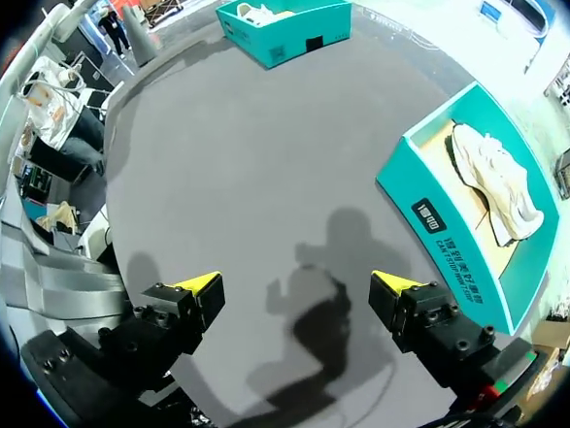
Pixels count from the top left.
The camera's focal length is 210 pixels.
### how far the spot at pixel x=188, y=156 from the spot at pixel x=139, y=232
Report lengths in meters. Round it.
around 0.22 meters

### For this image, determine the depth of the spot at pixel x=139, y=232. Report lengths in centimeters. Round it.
around 40 centimeters

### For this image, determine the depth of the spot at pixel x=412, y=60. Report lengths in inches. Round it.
around 15 inches

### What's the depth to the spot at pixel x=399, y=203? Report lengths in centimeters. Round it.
around 31 centimeters

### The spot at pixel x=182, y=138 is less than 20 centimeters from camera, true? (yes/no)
no

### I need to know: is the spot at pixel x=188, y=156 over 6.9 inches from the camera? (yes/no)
yes

